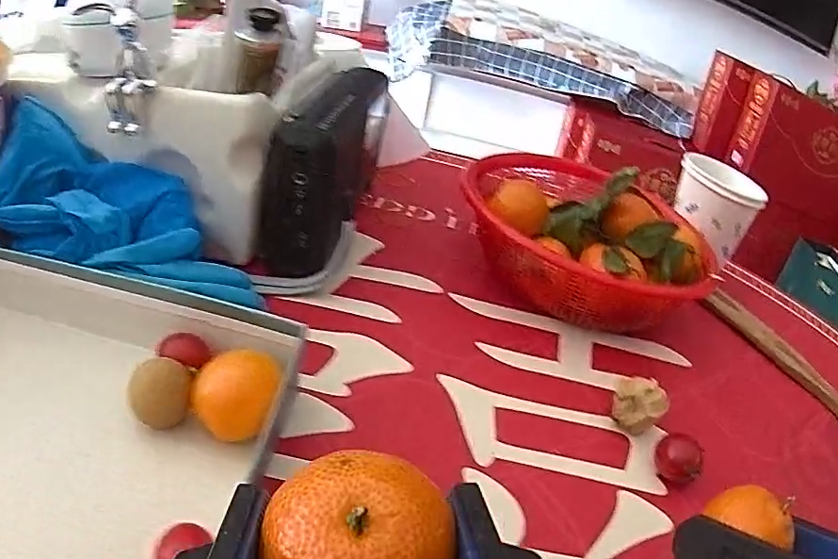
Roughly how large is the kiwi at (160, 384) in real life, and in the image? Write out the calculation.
Physical size ≈ 2.9 cm
Opposite edges: (153, 431), (164, 358)
Size in the image = √((164 - 153)² + (431 - 358)²) = 74 px
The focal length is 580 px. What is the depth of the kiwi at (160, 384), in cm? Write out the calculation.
Depth = focal length × physical size / size in the image = 580 × 2.9 / 74 = 22.7 cm
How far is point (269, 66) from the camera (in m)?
0.256
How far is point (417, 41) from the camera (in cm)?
138.5
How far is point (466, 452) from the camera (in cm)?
24.0
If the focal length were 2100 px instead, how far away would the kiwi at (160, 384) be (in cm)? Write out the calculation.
Depth = focal length × physical size / size in the image = 2100 × 2.9 / 74 = 82.3 cm
